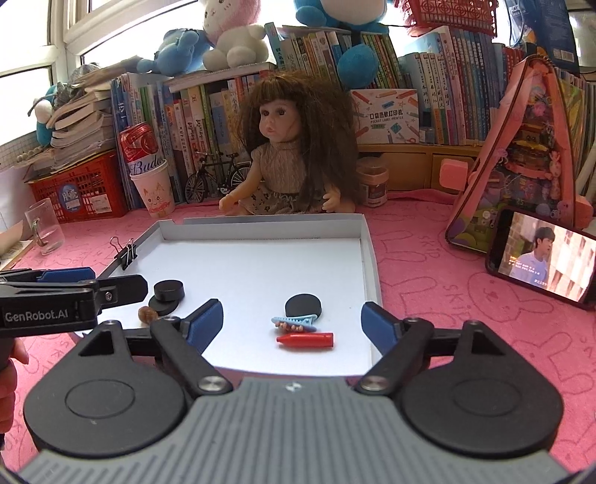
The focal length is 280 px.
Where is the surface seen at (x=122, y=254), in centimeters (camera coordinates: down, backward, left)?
(2.3, -31.0, 22.3)

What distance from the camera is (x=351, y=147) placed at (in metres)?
0.372

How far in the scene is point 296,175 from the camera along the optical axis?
408mm

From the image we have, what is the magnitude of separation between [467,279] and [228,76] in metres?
0.500

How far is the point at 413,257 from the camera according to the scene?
31.1cm

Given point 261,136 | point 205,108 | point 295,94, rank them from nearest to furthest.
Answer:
point 295,94 → point 261,136 → point 205,108

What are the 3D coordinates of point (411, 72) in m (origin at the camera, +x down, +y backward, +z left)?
(-0.298, -0.406, -0.211)

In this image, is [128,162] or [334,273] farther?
[128,162]

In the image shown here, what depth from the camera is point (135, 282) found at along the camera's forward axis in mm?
167

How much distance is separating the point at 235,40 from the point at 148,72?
0.667ft

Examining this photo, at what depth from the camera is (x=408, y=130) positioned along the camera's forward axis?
0.430 metres

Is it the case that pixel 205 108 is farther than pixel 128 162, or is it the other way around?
pixel 205 108

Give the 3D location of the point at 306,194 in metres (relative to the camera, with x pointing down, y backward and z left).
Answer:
(-0.063, -0.409, -0.017)

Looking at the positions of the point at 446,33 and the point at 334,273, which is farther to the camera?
the point at 446,33

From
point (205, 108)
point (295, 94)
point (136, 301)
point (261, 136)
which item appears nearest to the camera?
point (136, 301)

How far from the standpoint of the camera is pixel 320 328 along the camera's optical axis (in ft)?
0.767

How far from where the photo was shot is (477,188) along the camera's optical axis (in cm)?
26.9

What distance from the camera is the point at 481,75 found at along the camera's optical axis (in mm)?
373

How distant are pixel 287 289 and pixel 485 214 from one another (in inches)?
9.79

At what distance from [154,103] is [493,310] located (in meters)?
0.643

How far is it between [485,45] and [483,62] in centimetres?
4.1

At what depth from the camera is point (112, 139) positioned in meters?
0.478

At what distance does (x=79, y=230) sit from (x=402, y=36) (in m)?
0.843
